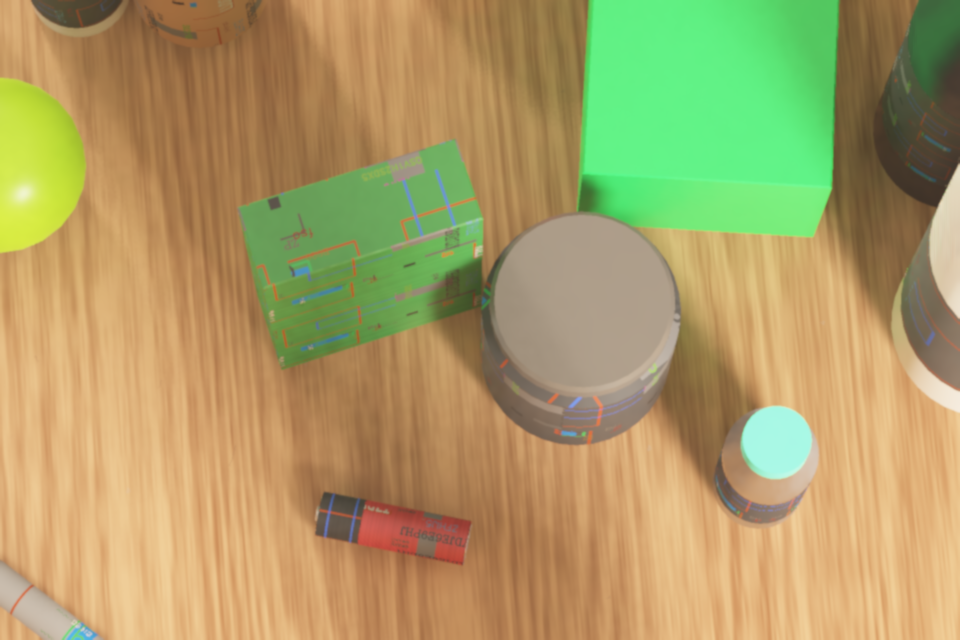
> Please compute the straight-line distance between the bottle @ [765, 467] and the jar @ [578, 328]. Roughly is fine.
around 0.1 m
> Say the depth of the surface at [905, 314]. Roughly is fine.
around 1.8 m
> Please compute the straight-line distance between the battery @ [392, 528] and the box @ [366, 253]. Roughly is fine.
around 0.2 m
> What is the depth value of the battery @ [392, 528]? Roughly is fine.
around 1.8 m
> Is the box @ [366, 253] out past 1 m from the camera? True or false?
true
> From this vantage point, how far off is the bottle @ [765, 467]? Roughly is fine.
around 1.7 m
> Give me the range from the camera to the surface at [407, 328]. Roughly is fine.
around 1.9 m
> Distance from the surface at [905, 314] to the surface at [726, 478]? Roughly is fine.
around 0.1 m
